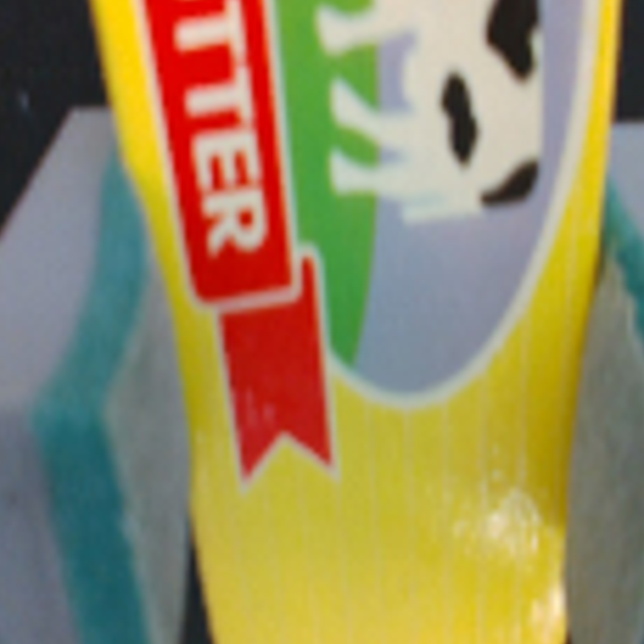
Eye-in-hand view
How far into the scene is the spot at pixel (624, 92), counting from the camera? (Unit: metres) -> Around 0.216 metres.
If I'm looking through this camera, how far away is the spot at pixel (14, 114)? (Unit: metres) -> Around 0.214 metres.
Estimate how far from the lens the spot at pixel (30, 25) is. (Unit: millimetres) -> Around 207 millimetres.
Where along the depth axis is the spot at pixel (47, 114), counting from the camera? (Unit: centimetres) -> Around 21.3 centimetres.
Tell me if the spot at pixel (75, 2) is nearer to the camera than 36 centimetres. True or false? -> True.
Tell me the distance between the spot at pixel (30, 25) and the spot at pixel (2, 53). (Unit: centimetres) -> Around 1.1 centimetres.
